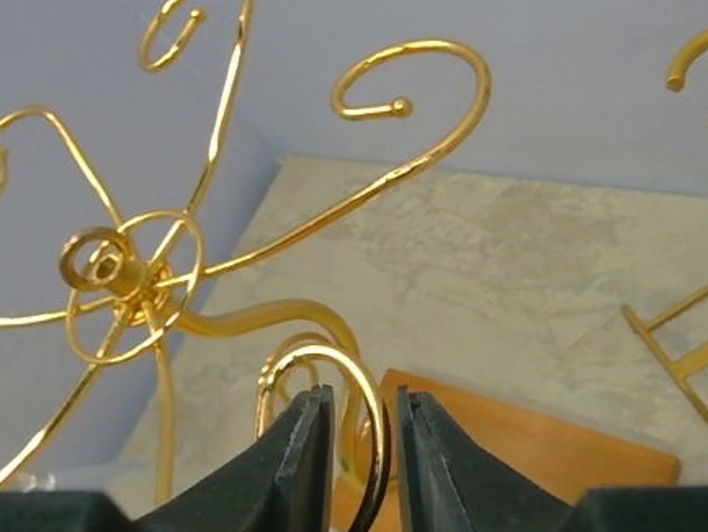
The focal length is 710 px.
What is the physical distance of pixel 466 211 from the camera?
0.602 m

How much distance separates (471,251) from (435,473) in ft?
1.621

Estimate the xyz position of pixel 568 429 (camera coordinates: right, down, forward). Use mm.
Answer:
(135, 103, 445)

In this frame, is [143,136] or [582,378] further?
[143,136]

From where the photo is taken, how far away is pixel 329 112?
656mm

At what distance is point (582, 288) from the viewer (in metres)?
0.509

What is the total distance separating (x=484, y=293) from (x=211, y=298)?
0.294 metres

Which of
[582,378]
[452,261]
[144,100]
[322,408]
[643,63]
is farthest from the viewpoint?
[144,100]

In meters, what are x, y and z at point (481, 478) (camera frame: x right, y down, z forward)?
(0.016, 0.027, 0.091)

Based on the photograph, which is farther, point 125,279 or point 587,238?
point 587,238

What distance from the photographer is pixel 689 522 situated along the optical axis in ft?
0.106

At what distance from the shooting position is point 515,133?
1.785ft

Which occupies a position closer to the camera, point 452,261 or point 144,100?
point 452,261

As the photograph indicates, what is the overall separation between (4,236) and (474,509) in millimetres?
595

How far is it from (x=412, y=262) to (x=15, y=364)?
35.0cm

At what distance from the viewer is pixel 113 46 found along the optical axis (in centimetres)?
63.1

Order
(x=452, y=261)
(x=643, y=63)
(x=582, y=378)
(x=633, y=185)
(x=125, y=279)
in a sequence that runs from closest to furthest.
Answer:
1. (x=125, y=279)
2. (x=643, y=63)
3. (x=582, y=378)
4. (x=633, y=185)
5. (x=452, y=261)

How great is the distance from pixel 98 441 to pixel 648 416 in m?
0.488

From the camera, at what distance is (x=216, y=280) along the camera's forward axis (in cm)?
72.6

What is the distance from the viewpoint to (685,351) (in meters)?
0.449

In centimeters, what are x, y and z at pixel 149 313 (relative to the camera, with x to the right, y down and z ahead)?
(-6.5, 1.5, 23.0)

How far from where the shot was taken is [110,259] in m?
0.226

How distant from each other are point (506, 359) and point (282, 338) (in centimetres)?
21.4
